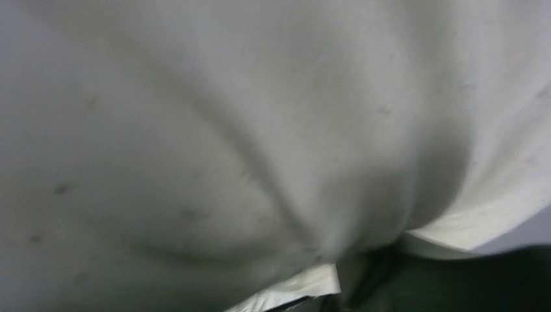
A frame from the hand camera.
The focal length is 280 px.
Which one is more distant from the lens: point (537, 288) or point (423, 295)?
Point (423, 295)

What is the distance between the camera and point (452, 280)?
1.8 in

the depth at point (496, 267)?
1.4 in

Quick sanity check: point (495, 296) more than 0.65 in out from the camera? (yes/no)
Yes

Between point (495, 296) and point (423, 295), how far is it?
0.7 in

What depth does the camera see point (446, 263) at?
1.7 in

Distance between point (537, 288) and point (485, 290) please
0.3 in

